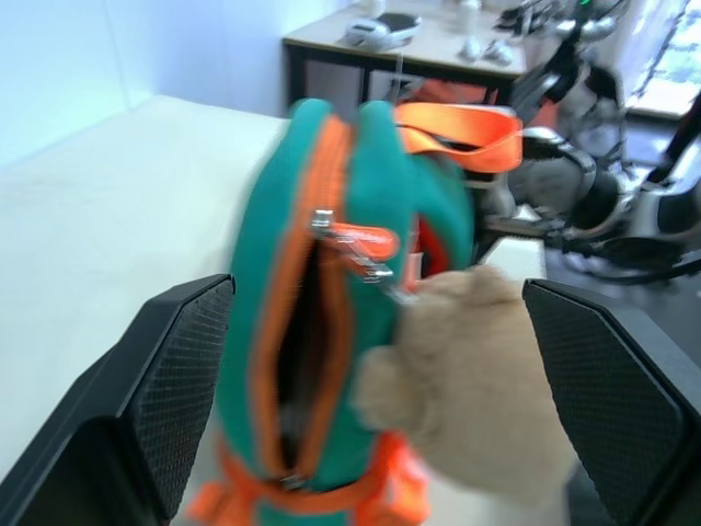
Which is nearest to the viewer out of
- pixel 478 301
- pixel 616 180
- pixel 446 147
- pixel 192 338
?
pixel 192 338

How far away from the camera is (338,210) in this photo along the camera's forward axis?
0.568ft

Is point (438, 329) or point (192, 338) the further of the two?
point (438, 329)

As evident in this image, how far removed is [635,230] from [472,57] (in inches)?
41.83

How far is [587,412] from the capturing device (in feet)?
0.252

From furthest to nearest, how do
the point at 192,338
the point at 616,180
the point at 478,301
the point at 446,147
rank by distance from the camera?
the point at 616,180 → the point at 446,147 → the point at 478,301 → the point at 192,338

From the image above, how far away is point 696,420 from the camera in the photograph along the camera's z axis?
0.185 feet

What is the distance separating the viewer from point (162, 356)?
2.56 inches

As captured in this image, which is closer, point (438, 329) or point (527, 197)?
point (438, 329)

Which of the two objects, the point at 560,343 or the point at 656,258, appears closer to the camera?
the point at 560,343

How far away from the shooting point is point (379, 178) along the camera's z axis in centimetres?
18.3

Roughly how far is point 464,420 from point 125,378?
0.397 feet

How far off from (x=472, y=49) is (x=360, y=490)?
1321 millimetres

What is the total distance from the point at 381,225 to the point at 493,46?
130.9cm

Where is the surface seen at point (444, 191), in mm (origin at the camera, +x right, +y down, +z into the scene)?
(48, -38, 223)

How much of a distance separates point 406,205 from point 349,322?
53 millimetres

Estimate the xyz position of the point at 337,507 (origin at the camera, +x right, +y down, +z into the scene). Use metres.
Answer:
(-0.006, 0.121, 0.213)

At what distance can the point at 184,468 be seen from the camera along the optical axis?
74 millimetres

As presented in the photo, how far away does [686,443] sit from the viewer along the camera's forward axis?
0.187 feet

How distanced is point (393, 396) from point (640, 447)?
0.104 m

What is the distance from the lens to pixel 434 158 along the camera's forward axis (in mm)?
231

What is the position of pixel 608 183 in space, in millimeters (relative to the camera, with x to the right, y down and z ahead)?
(209, -66, 346)

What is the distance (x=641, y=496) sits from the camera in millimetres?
64
